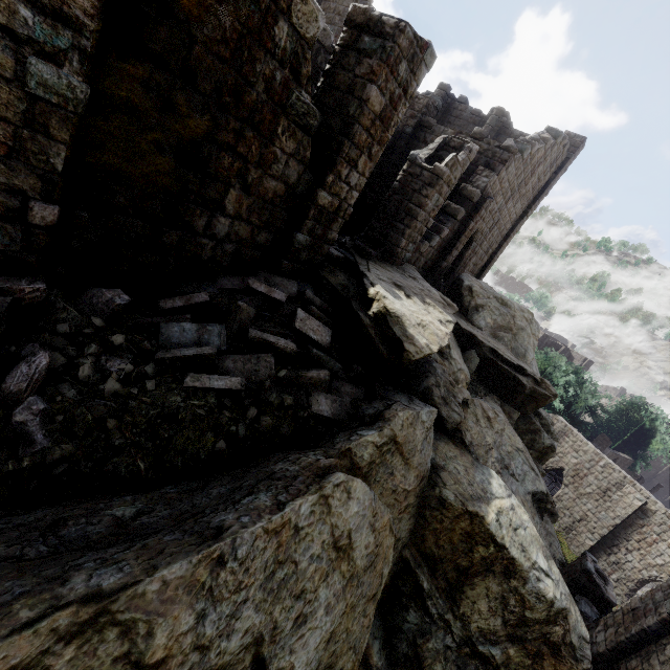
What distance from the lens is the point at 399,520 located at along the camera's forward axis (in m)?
5.98

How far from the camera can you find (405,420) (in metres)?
5.89

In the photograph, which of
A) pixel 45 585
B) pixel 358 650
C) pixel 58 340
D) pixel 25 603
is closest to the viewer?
pixel 25 603

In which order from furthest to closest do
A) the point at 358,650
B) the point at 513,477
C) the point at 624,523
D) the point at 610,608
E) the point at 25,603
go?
the point at 624,523, the point at 610,608, the point at 513,477, the point at 358,650, the point at 25,603

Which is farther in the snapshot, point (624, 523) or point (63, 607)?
point (624, 523)

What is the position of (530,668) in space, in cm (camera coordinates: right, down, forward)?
(354, 605, 607)

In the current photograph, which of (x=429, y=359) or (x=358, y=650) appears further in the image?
(x=429, y=359)

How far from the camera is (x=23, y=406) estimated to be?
10.2ft

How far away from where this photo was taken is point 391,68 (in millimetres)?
6074

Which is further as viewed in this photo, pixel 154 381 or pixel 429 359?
pixel 429 359

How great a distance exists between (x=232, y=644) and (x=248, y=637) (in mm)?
185

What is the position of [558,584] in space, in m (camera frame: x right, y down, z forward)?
(4.21, 4.70, 6.31)

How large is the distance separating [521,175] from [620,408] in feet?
138

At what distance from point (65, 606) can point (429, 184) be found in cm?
1120

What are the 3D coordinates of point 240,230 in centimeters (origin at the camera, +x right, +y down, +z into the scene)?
(-179, -197, 632)

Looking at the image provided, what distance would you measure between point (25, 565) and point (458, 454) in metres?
7.42

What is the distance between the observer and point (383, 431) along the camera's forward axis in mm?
5395

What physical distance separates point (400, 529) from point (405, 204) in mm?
8936

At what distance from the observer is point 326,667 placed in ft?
12.8

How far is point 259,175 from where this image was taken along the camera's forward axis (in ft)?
19.2

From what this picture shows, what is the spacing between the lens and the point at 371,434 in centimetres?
520

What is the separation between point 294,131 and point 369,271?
426 cm

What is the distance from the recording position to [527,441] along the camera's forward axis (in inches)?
612
